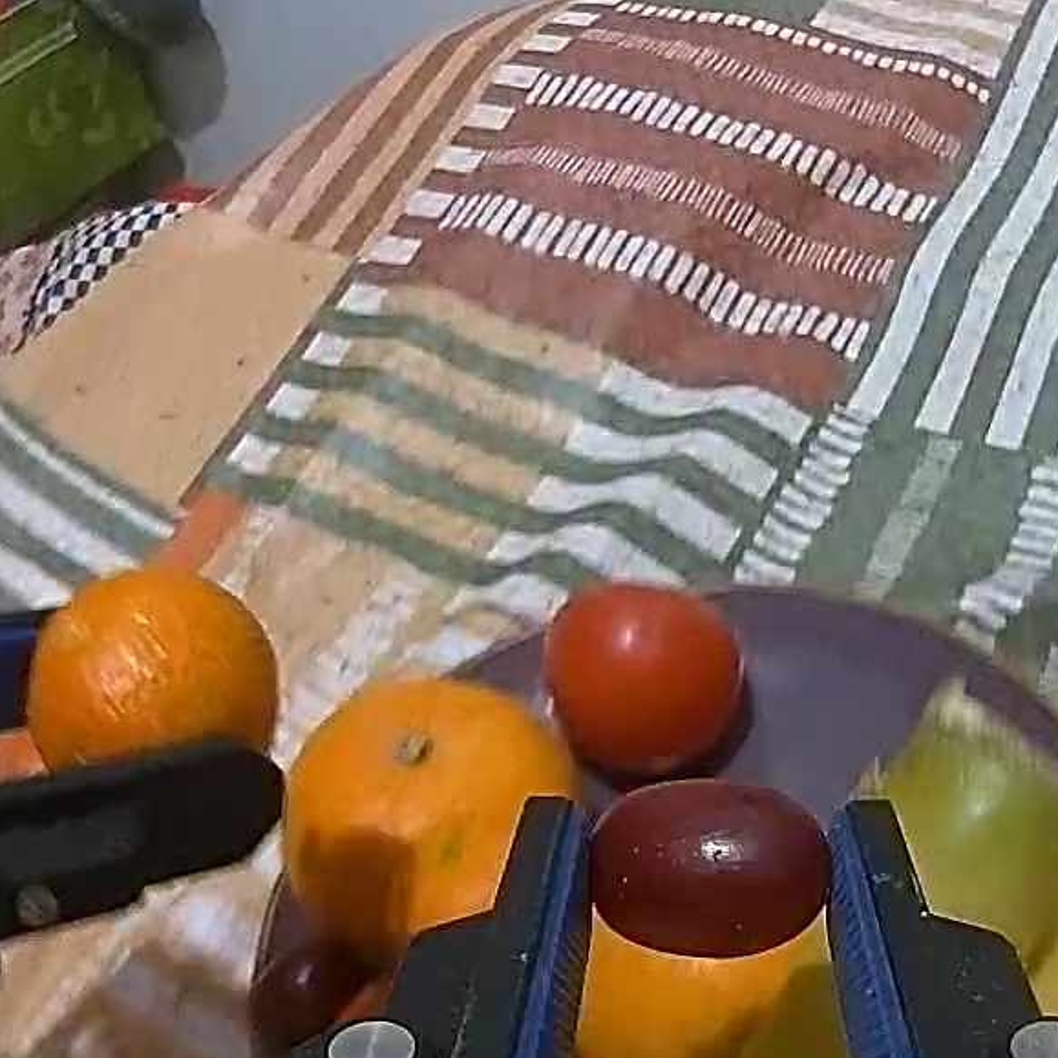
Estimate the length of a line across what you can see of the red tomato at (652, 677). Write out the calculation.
True size ≈ 4.7 cm
Opposite edges: (547, 698), (744, 659)
Apparent size = √((744 - 547)² + (698 - 659)²) = 201 px
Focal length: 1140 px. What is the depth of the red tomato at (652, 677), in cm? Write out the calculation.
Depth = focal length · true size / apparent size = 1140 · 4.7 / 201 = 26.7 cm
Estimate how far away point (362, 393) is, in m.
0.375
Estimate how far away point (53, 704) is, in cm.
13.7
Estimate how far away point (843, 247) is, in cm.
40.2
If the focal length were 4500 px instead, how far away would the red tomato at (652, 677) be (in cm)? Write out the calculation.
Depth = focal length · true size / apparent size = 4500 · 4.7 / 201 = 105.2 cm
